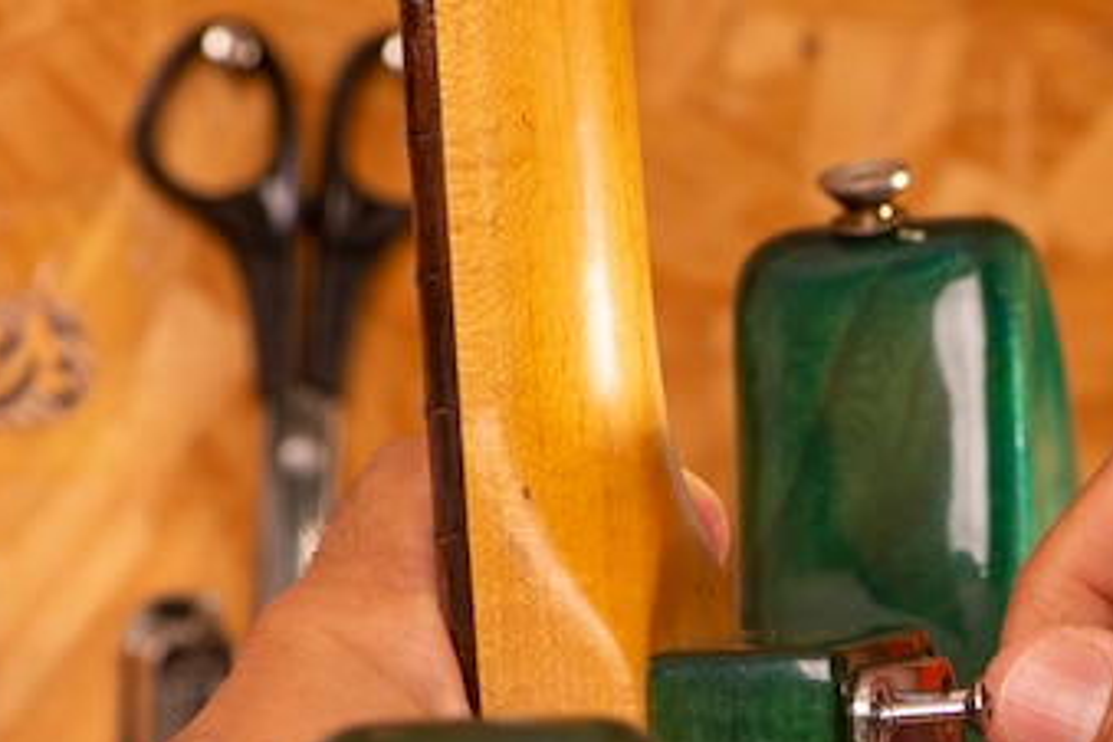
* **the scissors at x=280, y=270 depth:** 0.90 m
